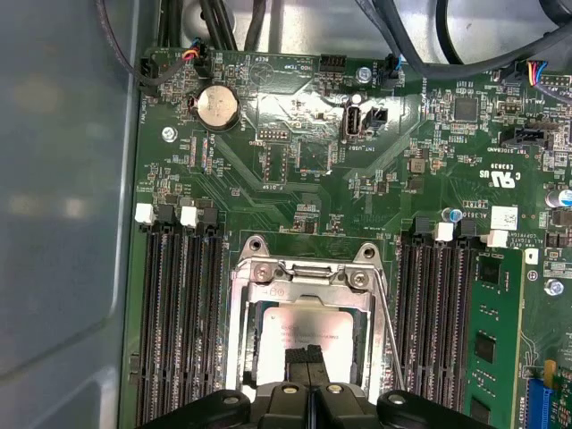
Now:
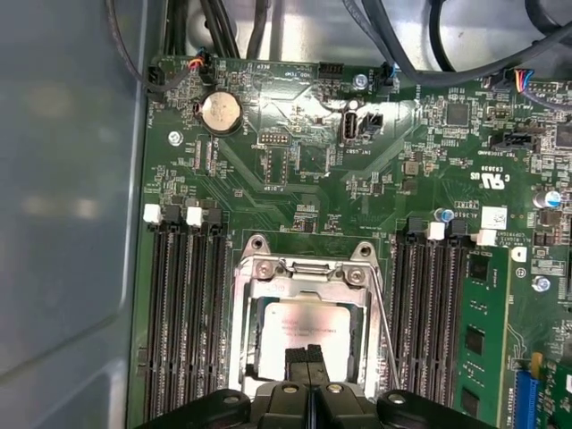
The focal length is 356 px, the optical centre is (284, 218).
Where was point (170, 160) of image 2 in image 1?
[164, 157]
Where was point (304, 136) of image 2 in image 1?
[304, 132]
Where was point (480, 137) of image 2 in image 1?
[489, 133]
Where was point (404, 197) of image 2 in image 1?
[410, 197]
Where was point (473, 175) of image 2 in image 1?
[482, 173]
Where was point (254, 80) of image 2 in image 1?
[252, 74]
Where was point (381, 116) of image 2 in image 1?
[385, 111]
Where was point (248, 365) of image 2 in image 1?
[245, 372]
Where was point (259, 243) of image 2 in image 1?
[257, 244]
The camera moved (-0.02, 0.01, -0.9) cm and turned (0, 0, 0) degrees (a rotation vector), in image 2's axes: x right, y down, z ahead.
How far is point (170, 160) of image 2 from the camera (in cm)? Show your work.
Match in image 1: (164, 157)
Lens distortion: small
Corrected for the turn = (164, 157) rotated by (0, 0, 0) degrees = (164, 157)
Disparity in x = 164 − 170 = -6 px, too small to triangulate
Depth ≈ 18.5 cm
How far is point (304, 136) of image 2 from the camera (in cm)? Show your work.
Match in image 1: (304, 132)
Lens distortion: small
Corrected for the turn = (304, 132) rotated by (0, 0, 0) degrees = (304, 132)
Disparity in y = 132 − 136 = -4 px, too small to triangulate
Depth ≈ 18.5 cm
